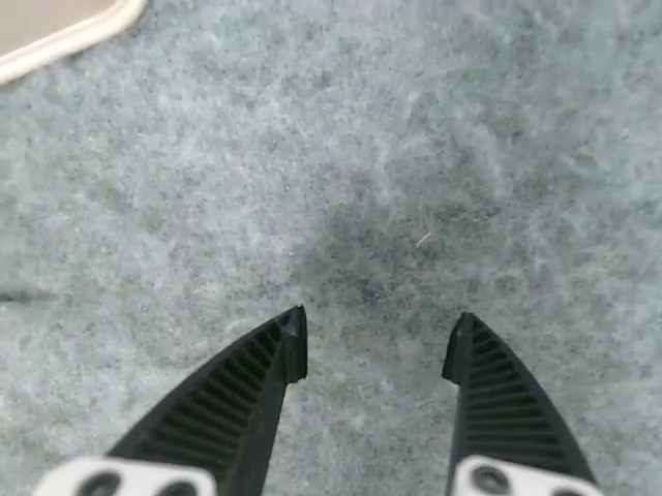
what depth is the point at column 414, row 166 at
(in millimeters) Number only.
137

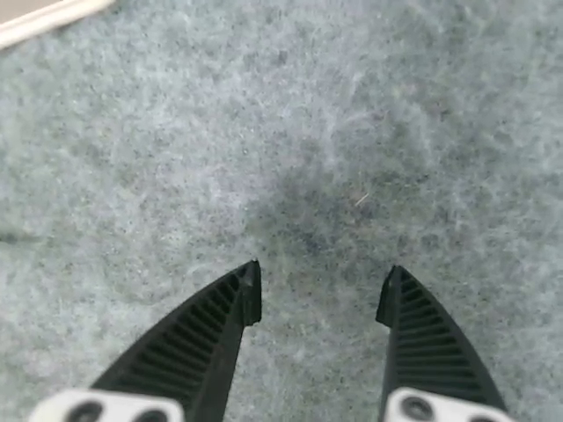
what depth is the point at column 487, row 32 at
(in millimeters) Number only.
132

